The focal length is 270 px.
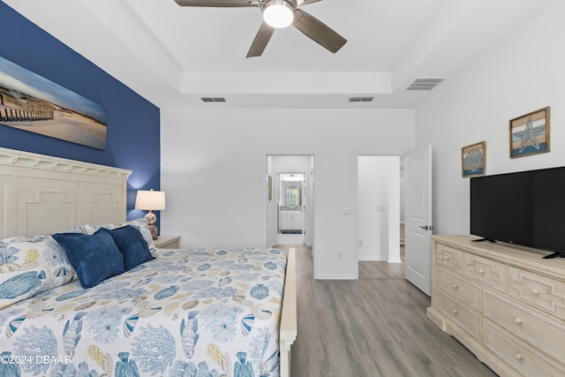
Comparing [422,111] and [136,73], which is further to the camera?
[422,111]

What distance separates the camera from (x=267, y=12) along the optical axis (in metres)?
1.78

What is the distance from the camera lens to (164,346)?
1316 millimetres

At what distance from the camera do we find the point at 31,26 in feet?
7.13

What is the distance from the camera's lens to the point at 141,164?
148 inches

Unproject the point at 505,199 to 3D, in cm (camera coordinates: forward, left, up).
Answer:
(212, -178, -8)

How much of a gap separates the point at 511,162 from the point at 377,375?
216 cm

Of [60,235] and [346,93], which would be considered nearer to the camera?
[60,235]

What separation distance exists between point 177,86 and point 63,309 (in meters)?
2.97

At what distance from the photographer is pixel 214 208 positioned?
4.36m

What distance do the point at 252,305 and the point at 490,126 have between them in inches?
112

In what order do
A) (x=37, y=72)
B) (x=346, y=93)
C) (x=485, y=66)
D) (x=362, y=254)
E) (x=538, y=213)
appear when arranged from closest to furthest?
(x=538, y=213) → (x=37, y=72) → (x=485, y=66) → (x=346, y=93) → (x=362, y=254)

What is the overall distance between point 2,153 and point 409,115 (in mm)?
4783

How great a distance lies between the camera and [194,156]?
436cm

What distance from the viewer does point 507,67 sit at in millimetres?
2443

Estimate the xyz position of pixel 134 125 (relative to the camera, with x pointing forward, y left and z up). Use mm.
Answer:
(3619, 2011, 852)

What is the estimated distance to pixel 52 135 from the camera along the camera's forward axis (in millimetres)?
2328

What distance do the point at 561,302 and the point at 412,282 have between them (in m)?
2.50

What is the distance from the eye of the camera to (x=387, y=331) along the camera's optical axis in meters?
2.58

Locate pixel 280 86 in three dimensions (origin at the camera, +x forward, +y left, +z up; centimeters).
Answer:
(367, 3, 140)

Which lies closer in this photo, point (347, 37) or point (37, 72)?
point (37, 72)

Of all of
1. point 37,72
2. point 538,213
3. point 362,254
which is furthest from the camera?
point 362,254

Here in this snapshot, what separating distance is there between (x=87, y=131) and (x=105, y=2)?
3.95 feet
